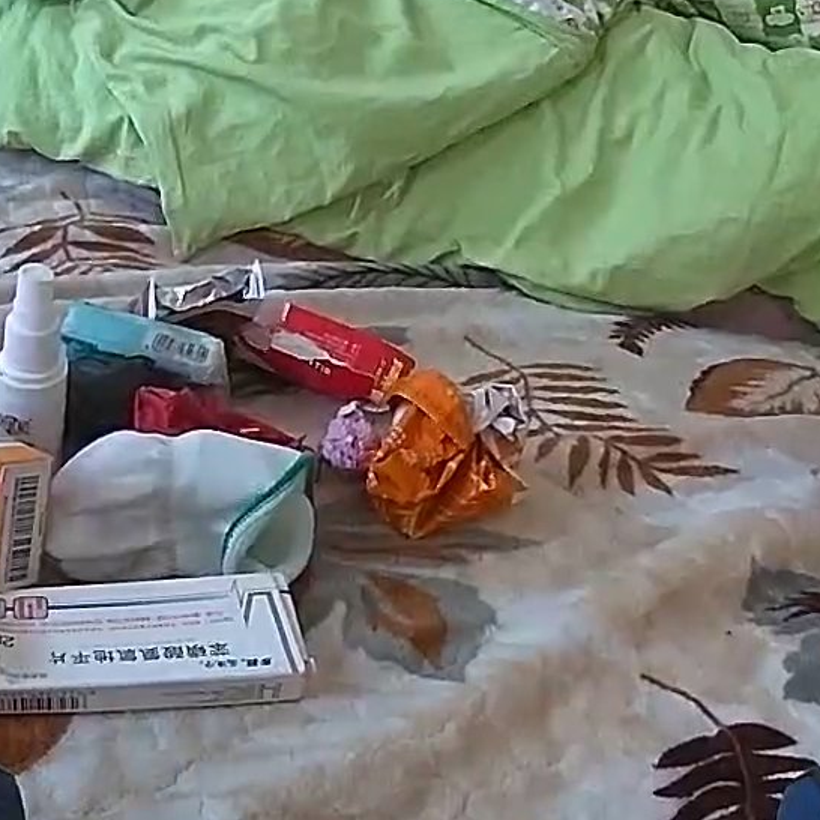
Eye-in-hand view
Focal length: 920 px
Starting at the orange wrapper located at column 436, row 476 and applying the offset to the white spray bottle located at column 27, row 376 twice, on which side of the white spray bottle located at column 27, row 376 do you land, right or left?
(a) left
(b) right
(a) left
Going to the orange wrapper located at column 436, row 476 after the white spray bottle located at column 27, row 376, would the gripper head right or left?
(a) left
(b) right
(b) right
